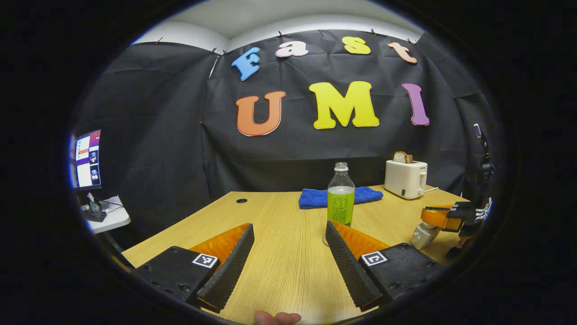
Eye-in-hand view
Relative to the camera, is the table located at (279,234) nearer than the point at (346,139)? Yes or no?

yes

Tell me whether the point at (323,66) is closer to the camera than the point at (323,249). Yes or no?

no

distance from camera to the point at (168,127)? Answer in a sentence.

That's 56.2cm.

